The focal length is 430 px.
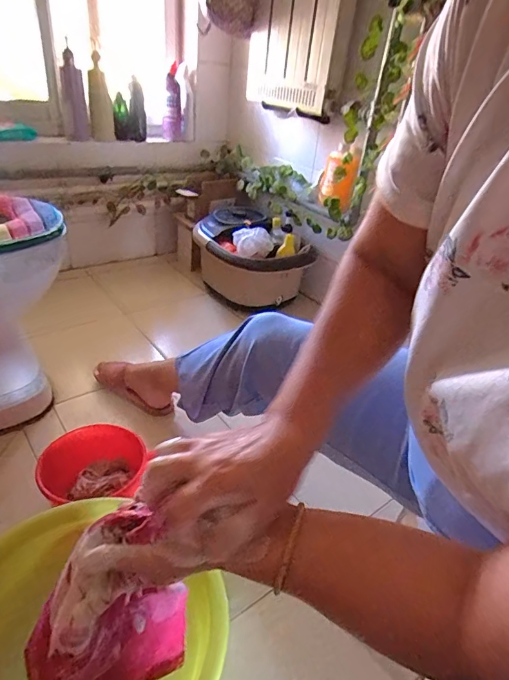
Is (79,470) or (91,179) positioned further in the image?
(91,179)

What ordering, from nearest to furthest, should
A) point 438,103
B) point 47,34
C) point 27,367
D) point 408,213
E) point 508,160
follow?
1. point 508,160
2. point 438,103
3. point 408,213
4. point 27,367
5. point 47,34

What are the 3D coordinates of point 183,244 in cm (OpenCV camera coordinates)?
(-25.5, -34.4, 157.1)

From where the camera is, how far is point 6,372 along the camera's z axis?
87.8 centimetres

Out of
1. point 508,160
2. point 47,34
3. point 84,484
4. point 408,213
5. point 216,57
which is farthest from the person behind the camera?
point 216,57

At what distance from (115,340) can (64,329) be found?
0.153m

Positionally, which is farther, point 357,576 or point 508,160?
point 357,576

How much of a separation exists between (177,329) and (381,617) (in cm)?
122.5

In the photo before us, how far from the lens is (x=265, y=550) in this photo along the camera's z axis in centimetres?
31.6

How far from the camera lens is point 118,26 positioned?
1.293m

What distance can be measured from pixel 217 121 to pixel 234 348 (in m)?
1.100

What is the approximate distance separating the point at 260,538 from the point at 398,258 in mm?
247

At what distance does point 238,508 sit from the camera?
0.313 metres

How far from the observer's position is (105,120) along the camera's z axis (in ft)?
4.481

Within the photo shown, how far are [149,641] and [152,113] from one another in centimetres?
147.8

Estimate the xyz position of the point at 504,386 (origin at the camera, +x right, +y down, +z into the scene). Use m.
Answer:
(0.129, 0.024, 0.224)

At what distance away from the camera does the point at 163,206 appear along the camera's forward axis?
1557 mm

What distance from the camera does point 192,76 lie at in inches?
55.10

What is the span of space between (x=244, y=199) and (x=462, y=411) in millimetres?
1318

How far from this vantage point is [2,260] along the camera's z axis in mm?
689

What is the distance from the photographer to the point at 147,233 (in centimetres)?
159.9

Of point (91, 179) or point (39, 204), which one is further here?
point (91, 179)

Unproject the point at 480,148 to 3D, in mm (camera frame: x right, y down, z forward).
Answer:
(126, -107, 242)
